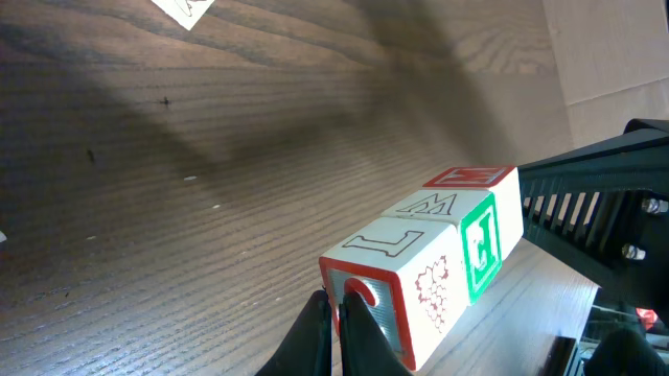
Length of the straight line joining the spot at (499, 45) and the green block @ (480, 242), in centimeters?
Approximately 45.5 cm
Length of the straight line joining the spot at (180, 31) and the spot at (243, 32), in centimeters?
Approximately 3.5 cm
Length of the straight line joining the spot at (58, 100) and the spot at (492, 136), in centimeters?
Approximately 41.2 cm
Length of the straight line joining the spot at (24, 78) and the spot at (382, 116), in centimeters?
Approximately 20.4 cm
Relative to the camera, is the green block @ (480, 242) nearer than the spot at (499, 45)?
Yes
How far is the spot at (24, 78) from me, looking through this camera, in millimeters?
Approximately 119 mm
